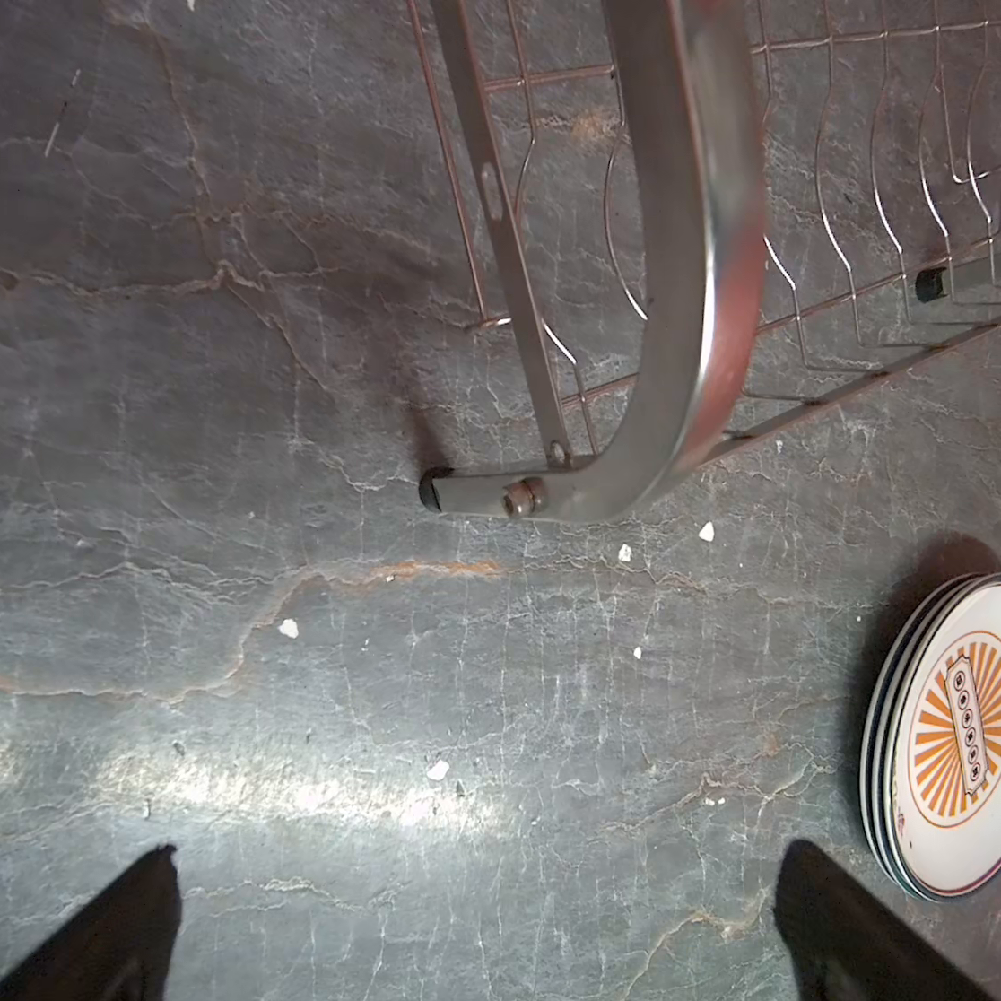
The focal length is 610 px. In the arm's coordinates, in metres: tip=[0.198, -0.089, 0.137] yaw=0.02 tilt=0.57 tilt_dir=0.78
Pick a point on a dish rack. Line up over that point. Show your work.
Dish rack: pixel (710, 234)
Where the gripper would land: (315, 661)
Offset right in the image ≈ 0.024 m
Offset up in the image ≈ 0.088 m
Image right, in the arm's axes = (cos(yaw), sin(yaw)) = (cos(0.02), sin(0.02)) = (1.000, 0.020)
Image up, in the arm's axes = (-sin(yaw), cos(yaw)) = (-0.020, 1.000)
Move = offset right × image right + offset up × image up = 0.024 × (1.000, 0.020) + 0.088 × (-0.020, 1.000) = (0.022, 0.088) m
Target = tip + move = (0.198, -0.089) + (0.022, 0.088) = (0.220, -0.001) m
Distance to move = √(0.022² + 0.088²) = 0.091 m
Lined up before the move (within 0.02 m)? 0.091 ≥ 0.02, so no
